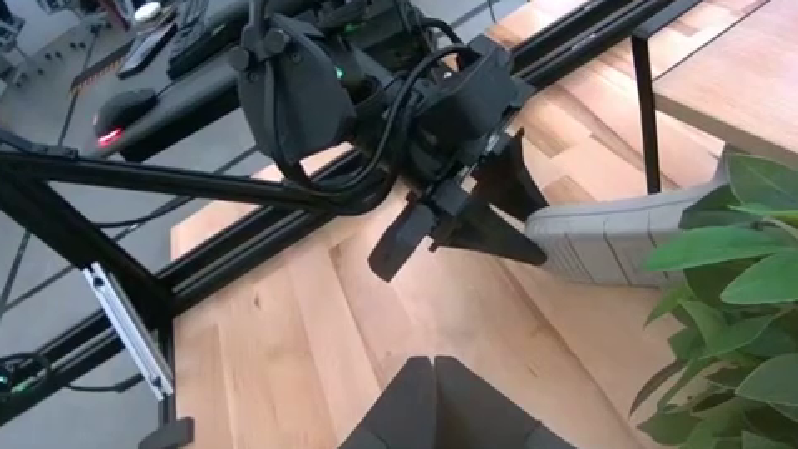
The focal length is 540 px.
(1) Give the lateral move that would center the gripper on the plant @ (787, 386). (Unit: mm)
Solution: 107 mm right
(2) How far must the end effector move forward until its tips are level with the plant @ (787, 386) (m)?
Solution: ~0.040 m
